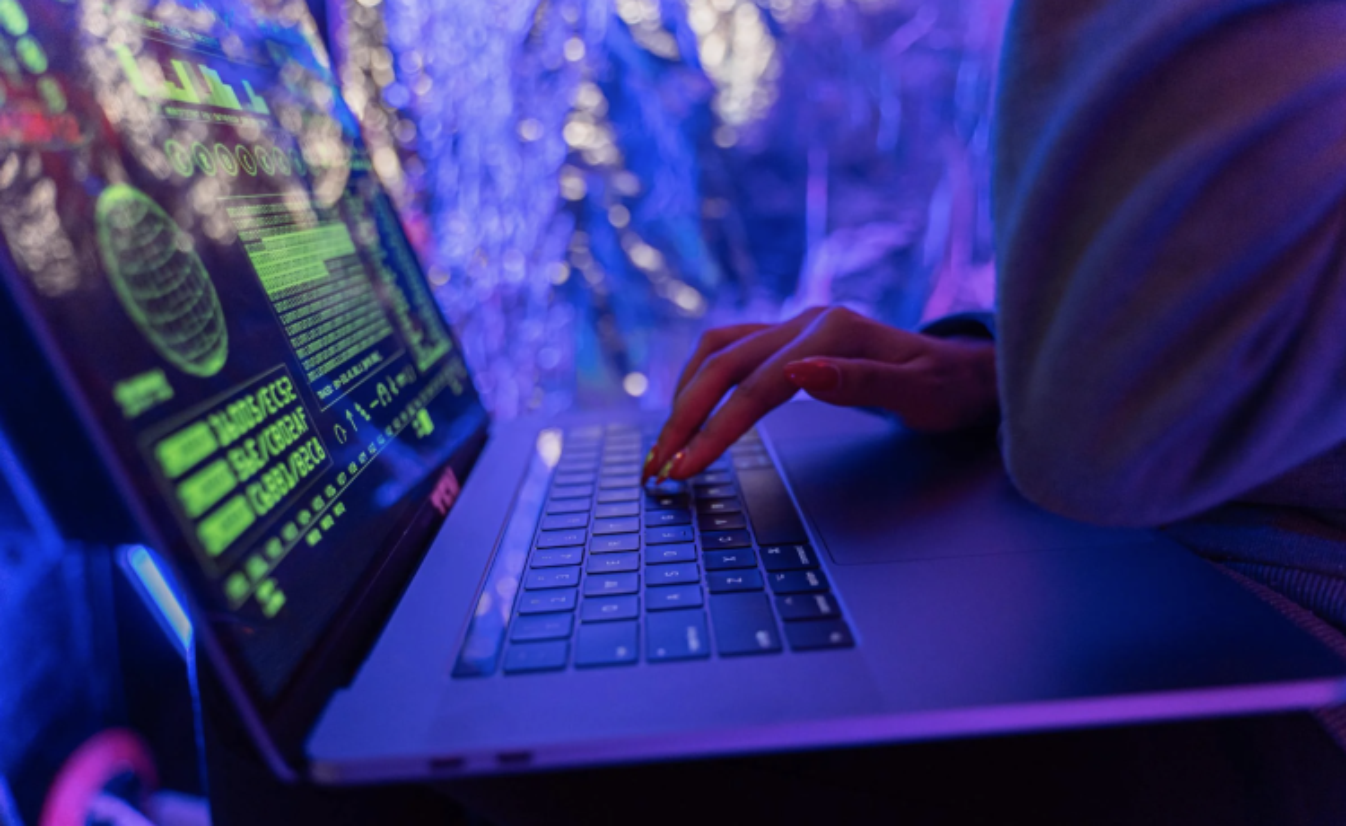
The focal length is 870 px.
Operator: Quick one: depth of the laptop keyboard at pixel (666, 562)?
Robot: 0.279 metres.
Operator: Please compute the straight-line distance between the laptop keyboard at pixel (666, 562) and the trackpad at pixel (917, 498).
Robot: 0.097 metres.
